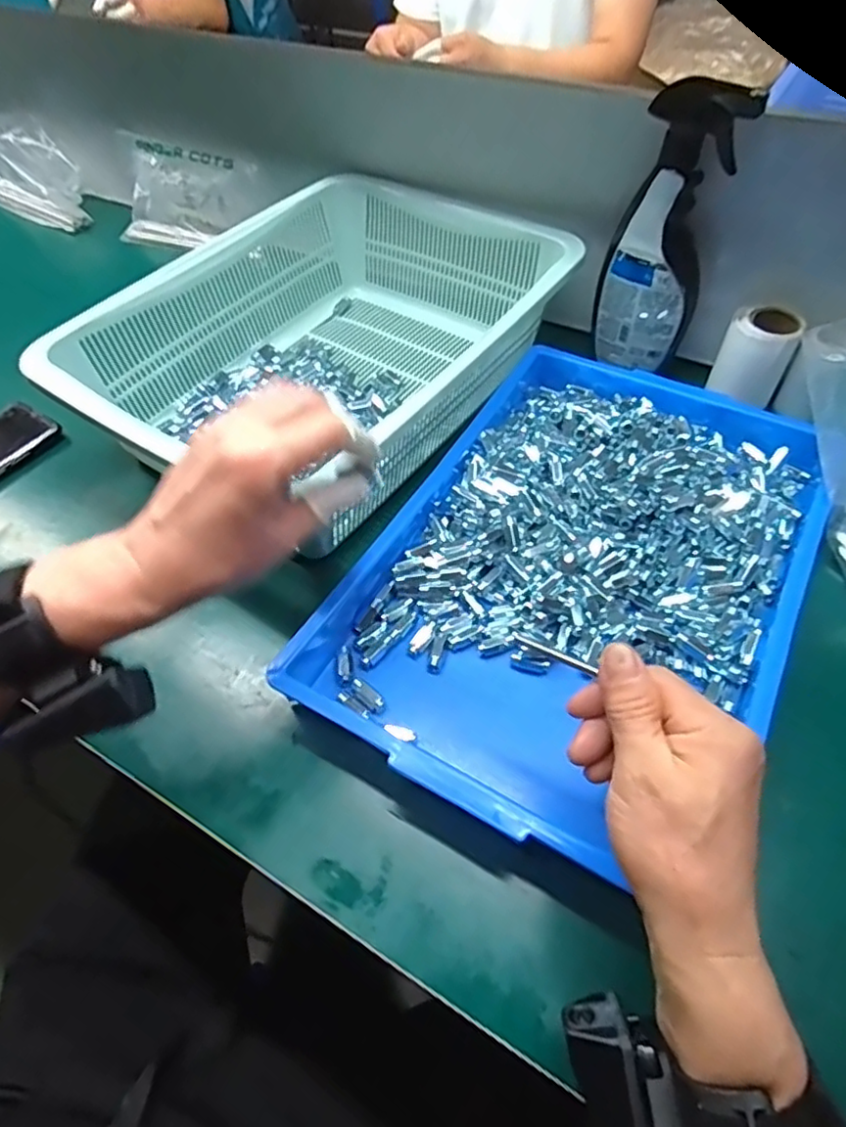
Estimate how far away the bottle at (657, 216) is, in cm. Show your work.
Opposite edges: (716, 80), (617, 366)
True span ≈ 27.1 cm
Span in pixels = √((716 − 617)² + (366 − 80)²) = 303 px
Focal length ≈ 630 px
Depth = focal length × true span / span in pixels = 630 × 27.1 / 303 = 56.3 cm
